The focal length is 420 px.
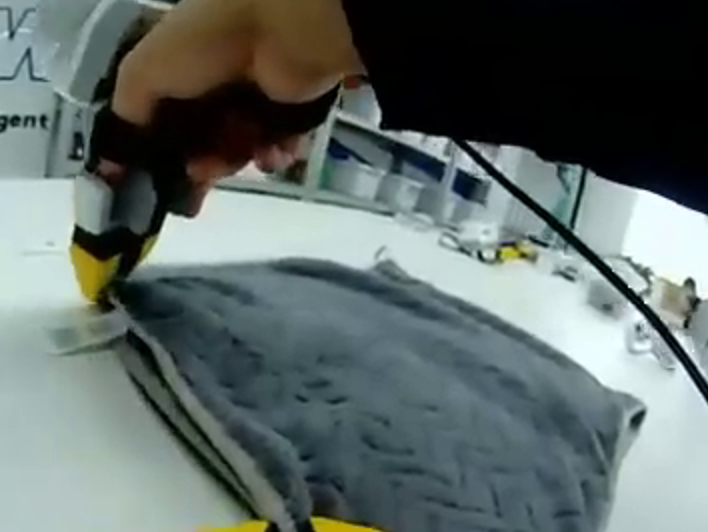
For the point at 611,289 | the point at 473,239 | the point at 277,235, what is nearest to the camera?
the point at 277,235

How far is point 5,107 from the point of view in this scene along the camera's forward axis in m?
1.816

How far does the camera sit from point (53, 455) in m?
0.117

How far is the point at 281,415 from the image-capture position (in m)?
0.163

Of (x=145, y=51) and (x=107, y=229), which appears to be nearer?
(x=145, y=51)

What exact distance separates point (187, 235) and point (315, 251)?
18.4 centimetres

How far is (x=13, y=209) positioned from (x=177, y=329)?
18.76 inches

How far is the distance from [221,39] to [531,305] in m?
0.691

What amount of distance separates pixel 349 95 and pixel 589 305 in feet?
9.827

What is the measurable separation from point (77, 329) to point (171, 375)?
0.088 meters

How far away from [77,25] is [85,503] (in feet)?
0.689

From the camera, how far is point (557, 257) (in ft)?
5.131

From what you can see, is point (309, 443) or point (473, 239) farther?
point (473, 239)

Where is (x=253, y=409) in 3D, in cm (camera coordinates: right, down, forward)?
(-4.0, 5.8, 16.2)

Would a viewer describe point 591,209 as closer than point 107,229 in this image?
No

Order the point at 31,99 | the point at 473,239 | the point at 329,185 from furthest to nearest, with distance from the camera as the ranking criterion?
the point at 329,185 → the point at 31,99 → the point at 473,239

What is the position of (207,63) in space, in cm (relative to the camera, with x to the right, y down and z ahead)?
(-5.0, -7.6, 13.6)

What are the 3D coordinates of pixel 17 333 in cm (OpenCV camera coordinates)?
(-19.1, 3.1, 18.4)

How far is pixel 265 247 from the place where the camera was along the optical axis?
552 mm

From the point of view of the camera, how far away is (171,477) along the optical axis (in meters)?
0.131

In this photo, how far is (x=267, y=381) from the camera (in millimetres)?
184

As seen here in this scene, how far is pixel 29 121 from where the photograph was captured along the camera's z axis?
1963mm

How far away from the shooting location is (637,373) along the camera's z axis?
0.506 metres
